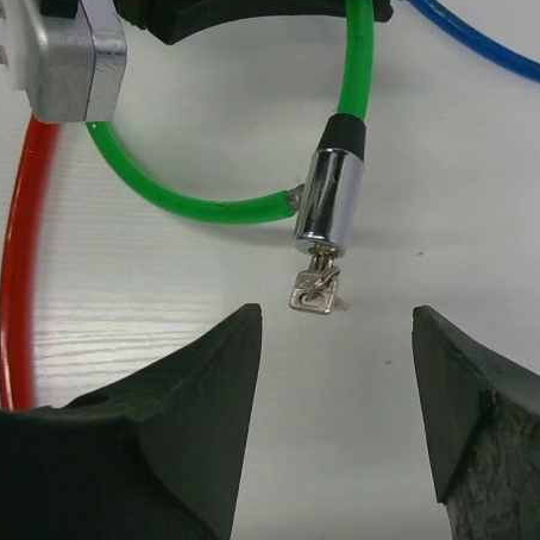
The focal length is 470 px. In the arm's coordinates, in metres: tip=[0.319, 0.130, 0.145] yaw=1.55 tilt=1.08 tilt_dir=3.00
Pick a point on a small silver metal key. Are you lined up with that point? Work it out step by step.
Small silver metal key: at (312, 292)
Where the gripper would land if lowered vertically: (290, 333)
Offset right in the picture: about -0.003 m
Offset up in the picture: about 0.011 m
Picture right, in the arm's axes = (cos(yaw), sin(yaw)) = (cos(1.55), sin(1.55)) = (0.021, 1.000)
Picture up, in the arm's axes = (-sin(yaw), cos(yaw)) = (-1.000, 0.021)
Move = offset right * picture right + offset up * picture up = -0.003 * (0.021, 1.000) + 0.011 * (-1.000, 0.021) = (-0.011, -0.003) m
Target = tip + move = (0.319, 0.130) + (-0.011, -0.003) = (0.308, 0.127) m
Length of the move = sqrt((-0.011)^2 + (-0.003)^2) = 0.011 m
Lined up (within 0.02 m)? 0.011 < 0.02, so yes
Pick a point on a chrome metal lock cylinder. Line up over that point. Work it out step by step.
Chrome metal lock cylinder: at (328, 199)
Where the gripper would land if lowered vertically: (290, 333)
Offset right in the picture: about 0.001 m
Offset up in the picture: about 0.045 m
Picture right, in the arm's axes = (cos(yaw), sin(yaw)) = (cos(1.55), sin(1.55)) = (0.021, 1.000)
Picture up, in the arm's axes = (-sin(yaw), cos(yaw)) = (-1.000, 0.021)
Move = offset right * picture right + offset up * picture up = 0.001 * (0.021, 1.000) + 0.045 * (-1.000, 0.021) = (-0.045, 0.002) m
Target = tip + move = (0.319, 0.130) + (-0.045, 0.002) = (0.274, 0.132) m
Length of the move = sqrt((-0.045)^2 + 0.002^2) = 0.045 m
Lined up already (within 0.02 m)? 0.045 >= 0.02, so no
